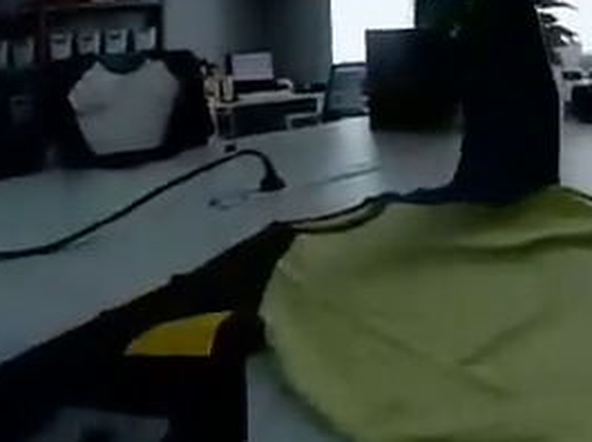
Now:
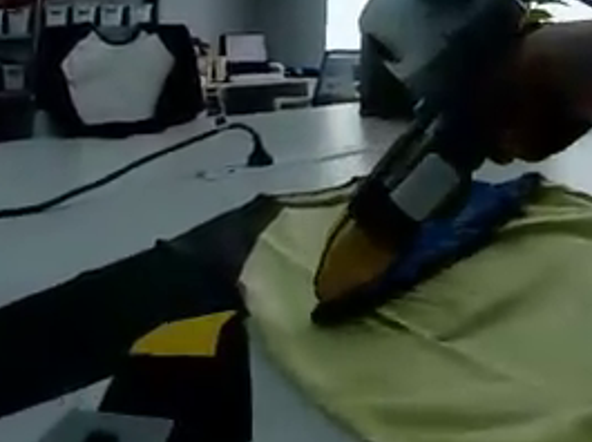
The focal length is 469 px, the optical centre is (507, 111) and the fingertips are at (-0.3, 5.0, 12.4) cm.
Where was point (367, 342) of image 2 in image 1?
[388, 370]
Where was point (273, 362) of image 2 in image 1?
[295, 395]
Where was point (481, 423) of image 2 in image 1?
out of view
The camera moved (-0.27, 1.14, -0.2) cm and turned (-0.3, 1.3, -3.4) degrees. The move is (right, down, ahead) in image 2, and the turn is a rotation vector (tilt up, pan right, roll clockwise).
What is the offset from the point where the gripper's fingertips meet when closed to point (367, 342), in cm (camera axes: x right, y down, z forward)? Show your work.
Match in image 1: (388, 370)
Lens distortion: too large to triangulate
Estimated depth: about 21.2 cm
Right of the camera: about -7.2 cm
Down from the camera: about 11.9 cm
From the fingertips = (right, down, depth) - fingertips = (-7.2, 11.9, 21.2) - (-0.3, 5.0, 12.4) = (-6.9, 6.9, 8.8) cm
Is that point where the fingertips would close? no
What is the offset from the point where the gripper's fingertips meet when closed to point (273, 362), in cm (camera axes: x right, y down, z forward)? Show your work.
Match in image 1: (295, 395)
Lens distortion: too large to triangulate
Estimated depth: about 18.4 cm
Right of the camera: about -11.4 cm
Down from the camera: about 12.3 cm
From the fingertips = (right, down, depth) - fingertips = (-11.4, 12.3, 18.4) - (-0.3, 5.0, 12.4) = (-11.1, 7.3, 6.0) cm
Is that point where the fingertips would close? no
